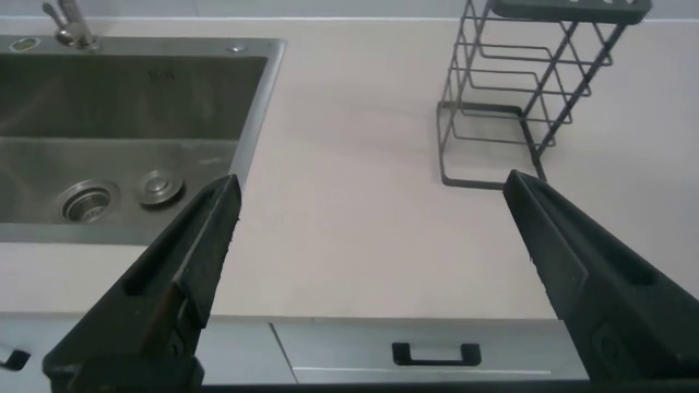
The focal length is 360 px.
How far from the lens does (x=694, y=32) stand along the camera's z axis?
0.680m

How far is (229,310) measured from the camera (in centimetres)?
32.4

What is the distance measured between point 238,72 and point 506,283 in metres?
0.532

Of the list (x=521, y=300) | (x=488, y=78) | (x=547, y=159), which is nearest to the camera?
(x=521, y=300)

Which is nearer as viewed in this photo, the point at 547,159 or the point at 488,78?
the point at 547,159

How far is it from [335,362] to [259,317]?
0.199m

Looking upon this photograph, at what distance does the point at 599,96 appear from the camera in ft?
1.804

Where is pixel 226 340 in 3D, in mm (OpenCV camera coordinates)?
(-132, 150, 388)

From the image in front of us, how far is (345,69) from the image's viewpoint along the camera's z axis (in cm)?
58.2

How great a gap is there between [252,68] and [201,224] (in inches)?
22.71

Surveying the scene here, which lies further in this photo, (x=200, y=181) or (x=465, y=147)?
(x=200, y=181)

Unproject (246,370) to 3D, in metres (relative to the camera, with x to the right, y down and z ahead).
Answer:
(-0.146, 0.243, 0.514)

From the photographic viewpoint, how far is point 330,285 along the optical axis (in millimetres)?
338

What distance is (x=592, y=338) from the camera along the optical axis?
0.083 metres

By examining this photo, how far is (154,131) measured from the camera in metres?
0.705

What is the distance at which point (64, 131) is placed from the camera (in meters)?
0.711

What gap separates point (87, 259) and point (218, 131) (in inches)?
15.64

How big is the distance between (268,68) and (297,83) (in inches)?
2.65

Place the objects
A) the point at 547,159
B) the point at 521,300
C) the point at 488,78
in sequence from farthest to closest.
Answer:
1. the point at 488,78
2. the point at 547,159
3. the point at 521,300

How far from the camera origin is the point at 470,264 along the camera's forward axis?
354 mm

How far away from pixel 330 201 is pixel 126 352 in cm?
34.0

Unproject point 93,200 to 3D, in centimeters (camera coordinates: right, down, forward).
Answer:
(-46.5, -0.4, 64.8)

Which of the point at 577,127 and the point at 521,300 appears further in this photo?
the point at 577,127
